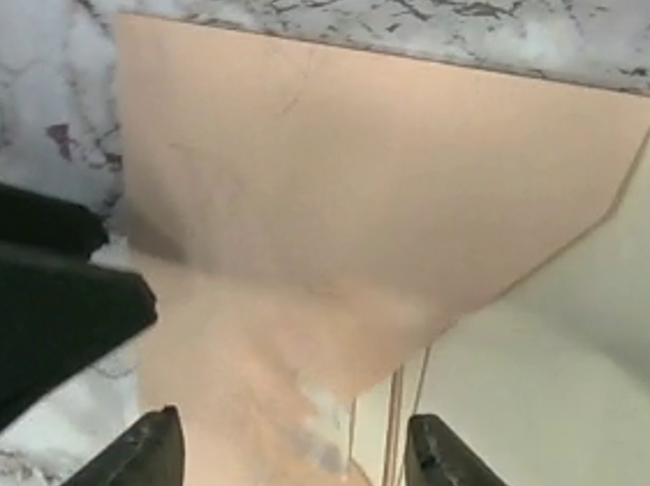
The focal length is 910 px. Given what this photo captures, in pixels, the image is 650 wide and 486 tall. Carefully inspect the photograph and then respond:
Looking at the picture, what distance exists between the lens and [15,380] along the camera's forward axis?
6.83 inches

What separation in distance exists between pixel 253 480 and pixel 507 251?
0.309ft

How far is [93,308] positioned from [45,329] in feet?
0.034

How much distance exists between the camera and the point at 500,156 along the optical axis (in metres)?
0.162

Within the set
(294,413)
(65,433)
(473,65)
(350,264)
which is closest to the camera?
(473,65)

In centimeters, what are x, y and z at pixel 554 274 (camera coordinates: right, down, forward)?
(4.1, 0.6, 16.4)

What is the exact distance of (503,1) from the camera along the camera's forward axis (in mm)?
154

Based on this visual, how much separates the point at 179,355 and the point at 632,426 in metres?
0.108

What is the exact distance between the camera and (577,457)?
0.572 feet

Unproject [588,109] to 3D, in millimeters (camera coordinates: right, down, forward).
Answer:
(44, -22, 152)

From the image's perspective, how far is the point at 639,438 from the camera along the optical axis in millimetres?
167

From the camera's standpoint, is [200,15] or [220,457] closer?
[200,15]

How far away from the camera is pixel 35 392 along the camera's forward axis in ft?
0.579

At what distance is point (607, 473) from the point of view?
17.2 cm

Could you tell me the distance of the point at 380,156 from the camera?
0.571 ft

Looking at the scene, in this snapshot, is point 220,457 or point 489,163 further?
point 220,457

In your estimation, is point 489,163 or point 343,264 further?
point 343,264

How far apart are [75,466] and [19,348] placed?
10.1 cm

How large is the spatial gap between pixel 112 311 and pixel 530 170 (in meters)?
0.086

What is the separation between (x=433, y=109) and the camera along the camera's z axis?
16.6 cm

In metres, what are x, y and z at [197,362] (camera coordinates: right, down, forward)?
(-0.031, 0.029, 0.217)

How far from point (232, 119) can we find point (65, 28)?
47 millimetres

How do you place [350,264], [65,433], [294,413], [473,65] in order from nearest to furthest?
[473,65], [350,264], [294,413], [65,433]
